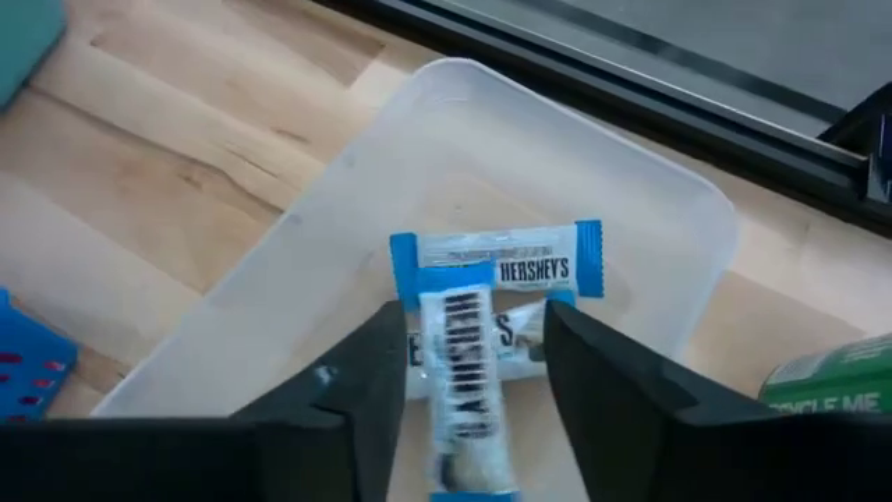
1. Could you tell me the side and height adjustment to line the gripper up with the green can at 836,379? Roughly is fine.
Right: 0.11 m and down: 0.03 m.
2. what correction lines the end effector up with the blue-and-white bar at 464,377? horizontal and vertical
Roughly is fine.
Left: 0.00 m and down: 0.05 m.
3. how far away is the blue-and-white bar at 464,377 from the camera in this shot
Roughly is fine.
0.17 m.
